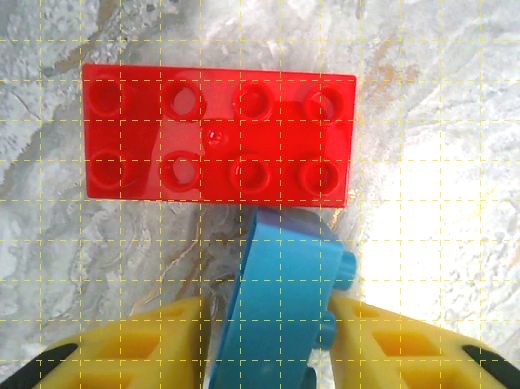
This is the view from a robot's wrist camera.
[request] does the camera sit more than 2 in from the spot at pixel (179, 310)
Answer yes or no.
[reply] yes
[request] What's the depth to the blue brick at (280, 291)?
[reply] 2.6 in
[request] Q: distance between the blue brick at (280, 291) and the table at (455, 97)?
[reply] 3.0 in
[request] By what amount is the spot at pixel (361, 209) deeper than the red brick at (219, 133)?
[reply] 0.9 in
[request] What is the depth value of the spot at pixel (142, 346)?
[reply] 2.8 in
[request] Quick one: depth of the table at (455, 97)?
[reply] 3.6 in
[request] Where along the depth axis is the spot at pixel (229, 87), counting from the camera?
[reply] 2.8 in
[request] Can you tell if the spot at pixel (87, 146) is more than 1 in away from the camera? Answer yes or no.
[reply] yes
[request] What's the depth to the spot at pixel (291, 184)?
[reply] 3.0 in
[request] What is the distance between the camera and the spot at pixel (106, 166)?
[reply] 3.0 in
